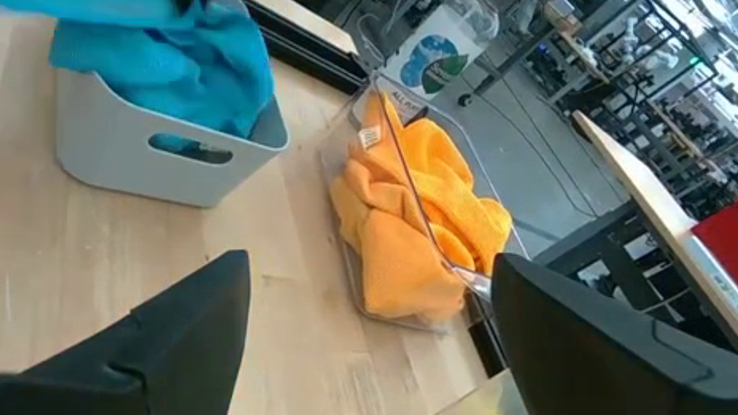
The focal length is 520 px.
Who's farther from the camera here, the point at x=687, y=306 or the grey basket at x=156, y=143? the point at x=687, y=306
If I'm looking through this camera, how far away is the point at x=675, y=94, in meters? 4.453 m
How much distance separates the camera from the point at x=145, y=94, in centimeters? 28.7 cm
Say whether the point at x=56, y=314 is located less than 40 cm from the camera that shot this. yes
